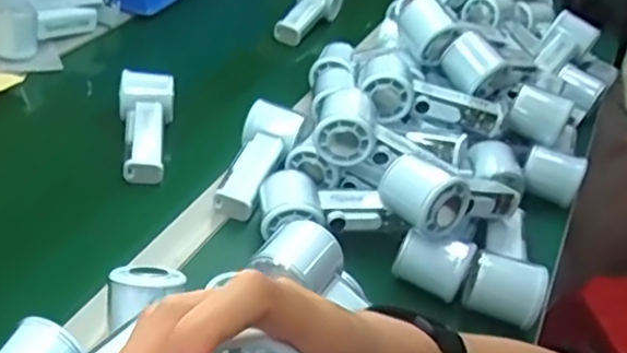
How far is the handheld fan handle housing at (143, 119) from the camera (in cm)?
71.0
